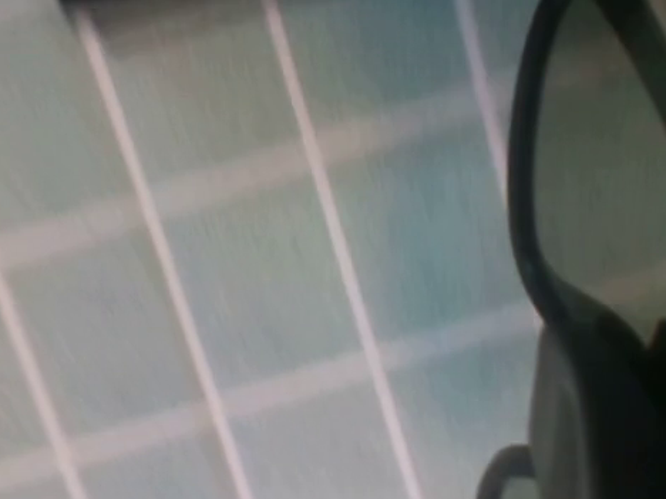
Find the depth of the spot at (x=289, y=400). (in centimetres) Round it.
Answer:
About 22 centimetres from the camera.
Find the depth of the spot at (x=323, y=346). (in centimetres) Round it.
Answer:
About 22 centimetres from the camera.
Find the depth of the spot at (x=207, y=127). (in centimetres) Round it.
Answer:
About 21 centimetres from the camera.
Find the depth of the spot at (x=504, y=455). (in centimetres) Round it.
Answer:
About 22 centimetres from the camera.
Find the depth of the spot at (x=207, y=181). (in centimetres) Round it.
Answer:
About 21 centimetres from the camera.
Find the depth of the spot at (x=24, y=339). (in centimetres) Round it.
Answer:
About 21 centimetres from the camera.
